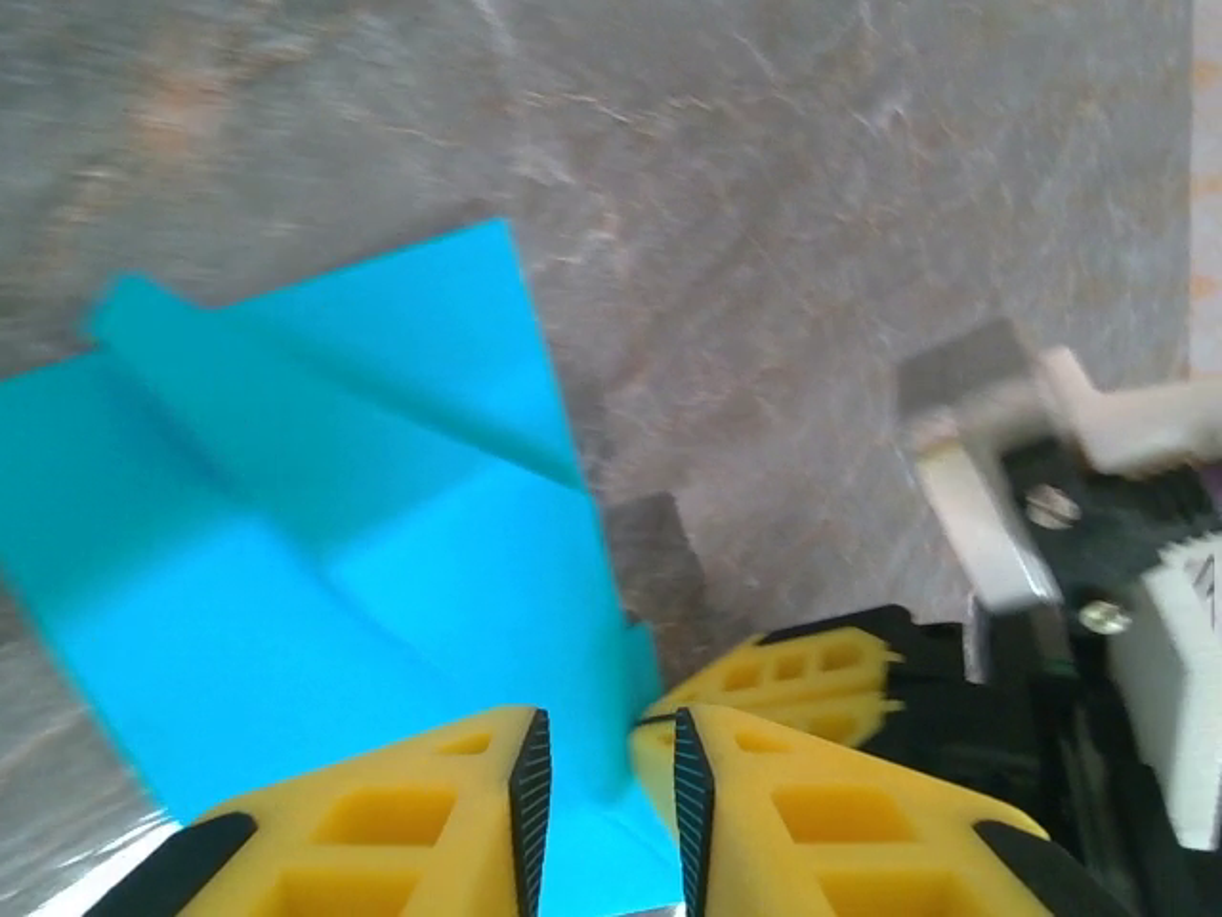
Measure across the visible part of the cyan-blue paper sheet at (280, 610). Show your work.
Real size ≈ 10.1 cm
Opposite edges: (52, 647), (607, 559)
Size in pixels = √((607 − 52)² + (647 − 559)²) = 562 px
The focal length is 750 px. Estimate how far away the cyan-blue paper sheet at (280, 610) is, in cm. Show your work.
Depth = focal length × real size ÷ size in pixels = 750 × 10.1 ÷ 562 = 13.5 cm
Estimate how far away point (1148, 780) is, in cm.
12.2
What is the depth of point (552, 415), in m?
0.159
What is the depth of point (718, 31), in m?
0.182
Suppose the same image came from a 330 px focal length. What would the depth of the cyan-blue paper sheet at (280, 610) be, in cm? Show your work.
Depth = focal length × real size ÷ size in pixels = 330 × 10.1 ÷ 562 = 5.9 cm
